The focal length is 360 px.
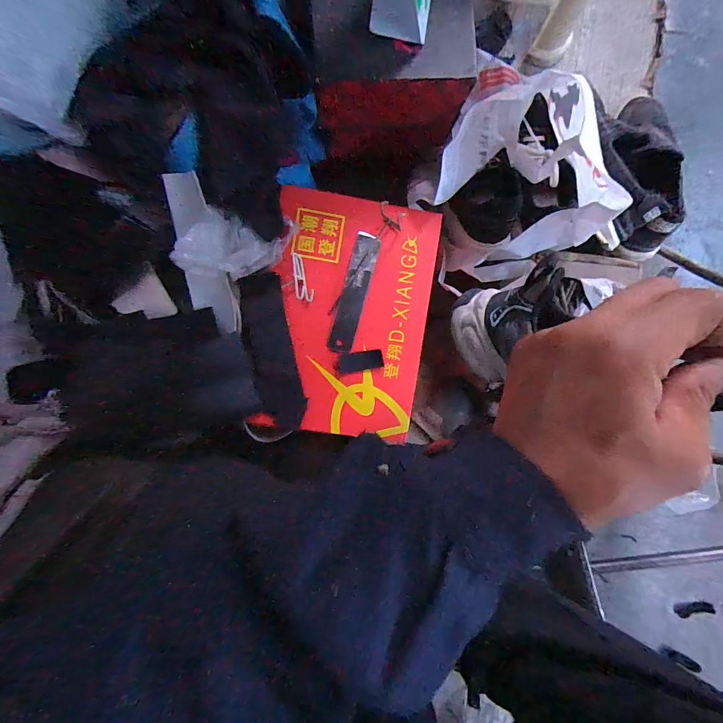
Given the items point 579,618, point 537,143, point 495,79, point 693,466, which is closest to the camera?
point 693,466

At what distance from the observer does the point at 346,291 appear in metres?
0.479

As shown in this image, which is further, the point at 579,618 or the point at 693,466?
the point at 579,618

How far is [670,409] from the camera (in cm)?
15.6

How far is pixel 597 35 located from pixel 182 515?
3.025ft

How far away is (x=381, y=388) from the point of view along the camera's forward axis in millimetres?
489

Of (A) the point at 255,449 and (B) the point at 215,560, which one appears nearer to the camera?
(B) the point at 215,560

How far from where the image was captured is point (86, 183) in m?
0.370

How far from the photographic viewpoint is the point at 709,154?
0.625 metres

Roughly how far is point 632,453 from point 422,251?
15.27 inches

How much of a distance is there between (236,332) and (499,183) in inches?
16.54

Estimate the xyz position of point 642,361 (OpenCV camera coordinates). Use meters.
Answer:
(0.112, 0.000, 0.146)

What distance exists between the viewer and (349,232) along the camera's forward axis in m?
0.478

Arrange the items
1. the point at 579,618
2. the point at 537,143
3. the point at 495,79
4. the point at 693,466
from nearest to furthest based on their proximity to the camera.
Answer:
the point at 693,466 < the point at 579,618 < the point at 495,79 < the point at 537,143

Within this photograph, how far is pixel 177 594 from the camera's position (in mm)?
380

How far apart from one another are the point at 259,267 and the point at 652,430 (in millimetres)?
413

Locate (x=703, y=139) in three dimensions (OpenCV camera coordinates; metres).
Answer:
(0.586, -0.379, 0.625)

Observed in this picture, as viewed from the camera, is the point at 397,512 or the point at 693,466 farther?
the point at 397,512

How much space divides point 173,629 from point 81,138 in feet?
1.665

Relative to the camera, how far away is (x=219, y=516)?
1.416ft

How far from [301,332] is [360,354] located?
0.082 metres

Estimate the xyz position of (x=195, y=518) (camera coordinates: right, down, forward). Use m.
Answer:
(-0.183, 0.173, 0.403)

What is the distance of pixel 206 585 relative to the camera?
0.403 metres
